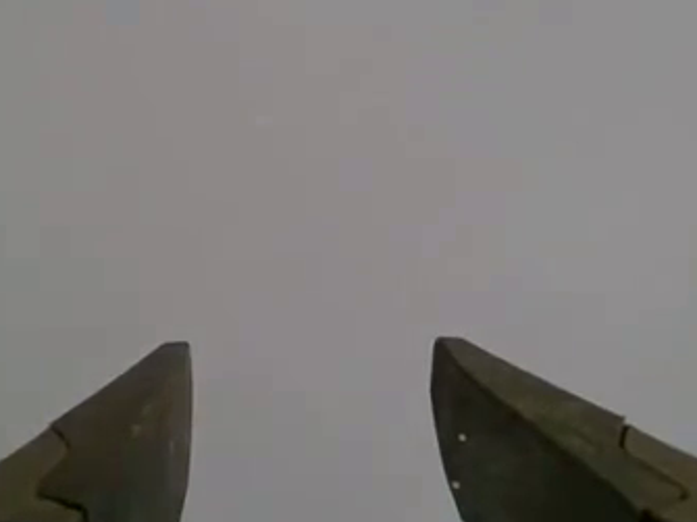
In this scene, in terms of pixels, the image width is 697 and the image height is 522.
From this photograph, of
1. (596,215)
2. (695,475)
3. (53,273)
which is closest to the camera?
(695,475)

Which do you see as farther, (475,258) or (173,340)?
(475,258)

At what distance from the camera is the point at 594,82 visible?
0.862 feet

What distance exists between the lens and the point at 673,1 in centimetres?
28.3

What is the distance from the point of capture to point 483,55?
0.257m

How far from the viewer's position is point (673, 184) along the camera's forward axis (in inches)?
10.12

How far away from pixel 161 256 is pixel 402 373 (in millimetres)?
82

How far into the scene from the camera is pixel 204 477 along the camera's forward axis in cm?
18.6

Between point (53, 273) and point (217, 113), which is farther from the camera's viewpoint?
point (217, 113)

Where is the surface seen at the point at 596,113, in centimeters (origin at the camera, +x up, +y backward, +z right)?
(5.3, -25.8, 8.7)

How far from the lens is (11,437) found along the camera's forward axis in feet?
0.574

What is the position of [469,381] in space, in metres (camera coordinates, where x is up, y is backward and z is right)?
(-0.016, -0.093, 0.015)

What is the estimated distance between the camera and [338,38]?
0.799ft

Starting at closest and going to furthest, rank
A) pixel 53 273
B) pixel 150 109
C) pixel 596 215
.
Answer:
pixel 53 273, pixel 150 109, pixel 596 215

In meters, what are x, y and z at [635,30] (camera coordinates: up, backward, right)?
(0.087, -0.275, 0.107)

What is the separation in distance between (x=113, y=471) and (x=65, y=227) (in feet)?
0.492

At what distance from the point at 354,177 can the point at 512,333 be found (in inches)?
2.78

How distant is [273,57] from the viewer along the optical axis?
234mm

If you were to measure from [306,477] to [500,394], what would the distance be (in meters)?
0.120

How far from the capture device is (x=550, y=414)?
3.21 inches

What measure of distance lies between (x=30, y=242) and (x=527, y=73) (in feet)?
0.601

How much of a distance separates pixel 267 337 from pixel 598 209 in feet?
0.406

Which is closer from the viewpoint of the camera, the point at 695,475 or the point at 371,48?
the point at 695,475
